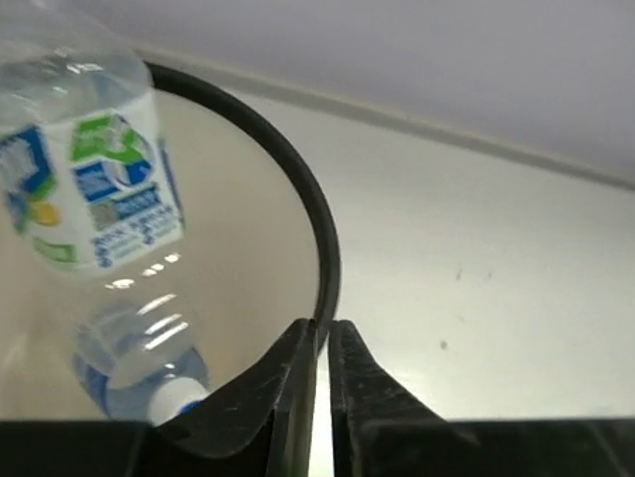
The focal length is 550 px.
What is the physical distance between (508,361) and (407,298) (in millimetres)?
132

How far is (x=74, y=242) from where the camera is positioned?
23.6cm

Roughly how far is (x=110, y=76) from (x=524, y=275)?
0.55 meters

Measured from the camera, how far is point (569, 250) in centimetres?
70.1

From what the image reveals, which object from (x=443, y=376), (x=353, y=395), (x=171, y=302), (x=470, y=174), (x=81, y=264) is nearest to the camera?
(x=353, y=395)

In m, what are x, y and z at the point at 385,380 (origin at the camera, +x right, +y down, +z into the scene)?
(0.012, 0.025, 0.097)

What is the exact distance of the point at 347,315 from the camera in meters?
0.54

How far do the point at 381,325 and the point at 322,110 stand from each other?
0.27m

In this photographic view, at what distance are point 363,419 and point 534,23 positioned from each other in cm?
63.3

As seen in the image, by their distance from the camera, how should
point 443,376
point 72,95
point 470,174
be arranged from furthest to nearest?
point 470,174 → point 443,376 → point 72,95

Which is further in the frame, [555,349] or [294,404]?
[555,349]

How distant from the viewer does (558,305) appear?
64.6 cm

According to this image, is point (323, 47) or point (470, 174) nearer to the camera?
point (323, 47)

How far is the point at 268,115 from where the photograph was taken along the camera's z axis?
24.89 inches

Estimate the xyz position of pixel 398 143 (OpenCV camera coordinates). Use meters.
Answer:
(0.101, -0.117, 0.686)

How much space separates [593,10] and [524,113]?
15.6 centimetres

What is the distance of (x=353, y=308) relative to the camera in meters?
0.55

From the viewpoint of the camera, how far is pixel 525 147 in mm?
774

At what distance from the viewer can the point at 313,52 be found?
640mm

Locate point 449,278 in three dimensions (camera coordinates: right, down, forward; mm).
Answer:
(147, 45, 608)

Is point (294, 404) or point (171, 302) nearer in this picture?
point (294, 404)

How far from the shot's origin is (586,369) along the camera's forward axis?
0.61 metres

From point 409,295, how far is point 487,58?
0.976 ft
